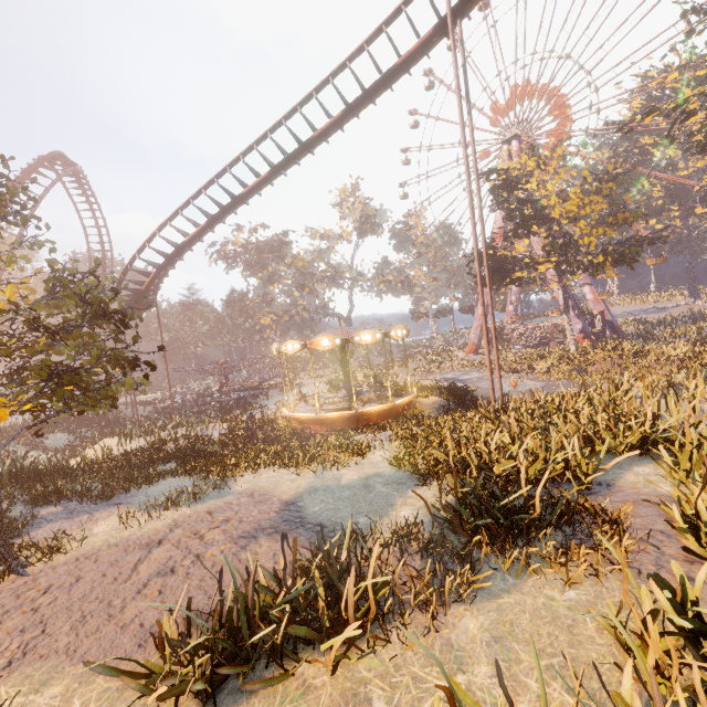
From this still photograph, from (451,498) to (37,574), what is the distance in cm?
822

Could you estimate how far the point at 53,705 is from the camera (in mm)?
4020

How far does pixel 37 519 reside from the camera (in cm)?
919

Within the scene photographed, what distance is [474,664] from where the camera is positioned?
12.7 feet

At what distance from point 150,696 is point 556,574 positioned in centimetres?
510

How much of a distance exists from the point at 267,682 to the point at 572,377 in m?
28.8

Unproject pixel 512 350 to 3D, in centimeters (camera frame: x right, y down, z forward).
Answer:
(2045, -36, 4559)

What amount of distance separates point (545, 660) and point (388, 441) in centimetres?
884

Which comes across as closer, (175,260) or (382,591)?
(382,591)

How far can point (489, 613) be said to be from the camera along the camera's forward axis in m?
4.51

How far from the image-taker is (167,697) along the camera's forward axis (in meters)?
3.60

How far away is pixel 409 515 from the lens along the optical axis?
281 inches

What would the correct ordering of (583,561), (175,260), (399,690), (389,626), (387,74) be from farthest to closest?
(175,260) → (387,74) → (583,561) → (389,626) → (399,690)

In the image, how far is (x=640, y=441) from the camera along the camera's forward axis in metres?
8.27

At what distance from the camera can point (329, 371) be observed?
5900 cm

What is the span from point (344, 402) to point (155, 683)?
16669 millimetres

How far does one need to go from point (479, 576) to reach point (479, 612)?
47 cm

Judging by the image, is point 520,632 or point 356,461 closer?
point 520,632

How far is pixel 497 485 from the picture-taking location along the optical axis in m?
7.30

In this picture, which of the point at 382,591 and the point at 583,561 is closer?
the point at 382,591

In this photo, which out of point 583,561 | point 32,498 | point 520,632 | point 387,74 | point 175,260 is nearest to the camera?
point 520,632

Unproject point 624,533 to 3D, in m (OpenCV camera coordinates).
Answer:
(4.16, 2.75, 5.42)

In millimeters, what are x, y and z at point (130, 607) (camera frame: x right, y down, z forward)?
(-3468, 3950, 5508)
